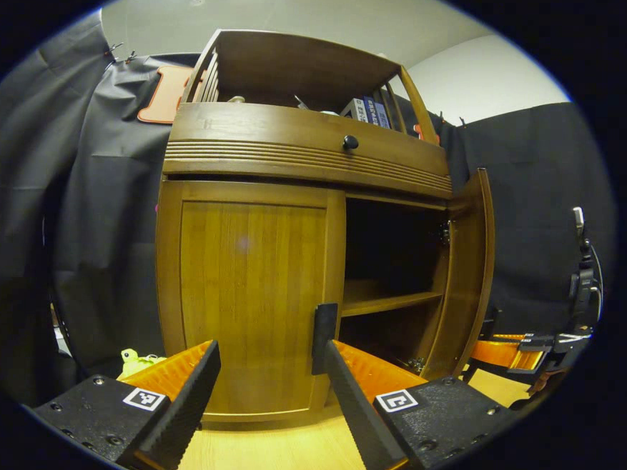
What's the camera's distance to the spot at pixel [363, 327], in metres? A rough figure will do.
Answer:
0.71 m
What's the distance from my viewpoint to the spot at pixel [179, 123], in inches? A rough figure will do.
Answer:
10 in
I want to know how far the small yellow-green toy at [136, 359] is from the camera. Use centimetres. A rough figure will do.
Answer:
30 cm
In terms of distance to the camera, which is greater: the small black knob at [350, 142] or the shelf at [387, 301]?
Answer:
the shelf
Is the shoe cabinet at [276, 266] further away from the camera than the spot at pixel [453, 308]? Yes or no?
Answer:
no
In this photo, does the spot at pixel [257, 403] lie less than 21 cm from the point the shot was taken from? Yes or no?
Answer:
no
